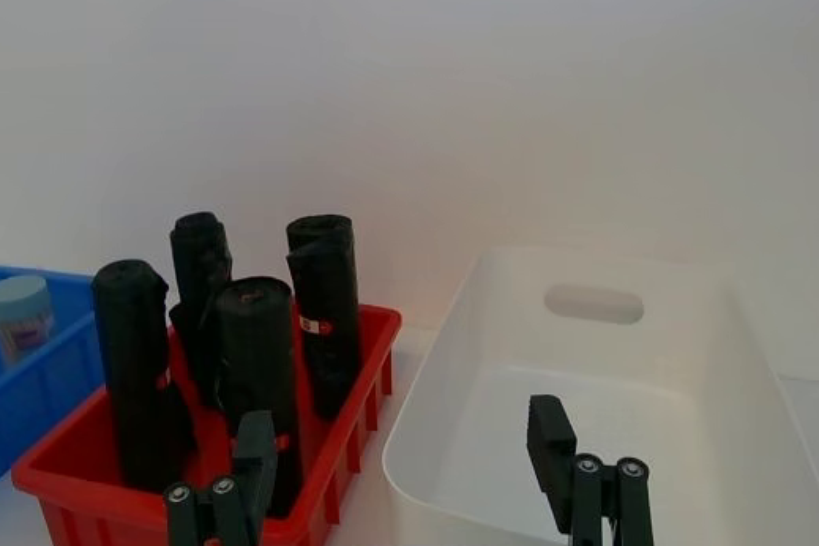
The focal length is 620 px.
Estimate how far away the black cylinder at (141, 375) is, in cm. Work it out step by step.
True span ≈ 3.6 cm
Edges: (107, 381), (167, 371)
Span in the image = √((167 - 107)² + (381 - 371)²) = 61 px
Depth = focal length × true span / span in the image = 620 × 3.6 / 61 = 36.6 cm
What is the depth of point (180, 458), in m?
0.423
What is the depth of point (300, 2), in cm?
54.0
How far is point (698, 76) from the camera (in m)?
0.473
